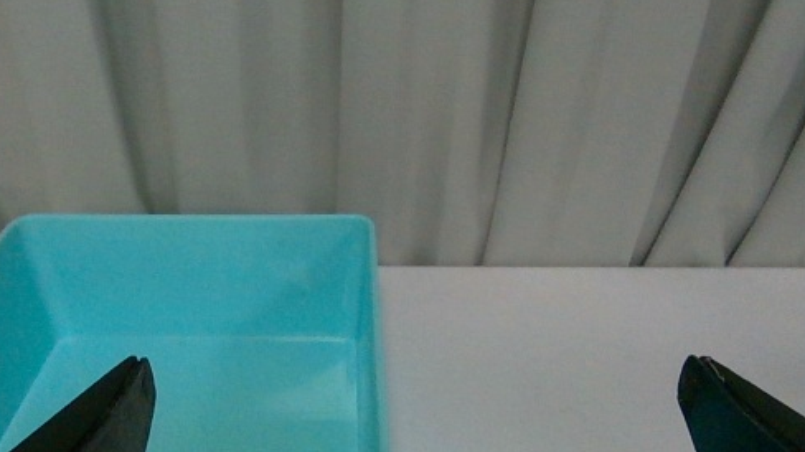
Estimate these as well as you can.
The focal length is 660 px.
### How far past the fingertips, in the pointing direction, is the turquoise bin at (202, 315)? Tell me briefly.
0.307 metres ahead.

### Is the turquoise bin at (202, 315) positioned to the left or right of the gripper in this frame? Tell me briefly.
I'd say left.

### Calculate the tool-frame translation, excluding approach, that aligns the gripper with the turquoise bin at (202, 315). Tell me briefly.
You'd move 0.115 metres left and 0.230 metres down.

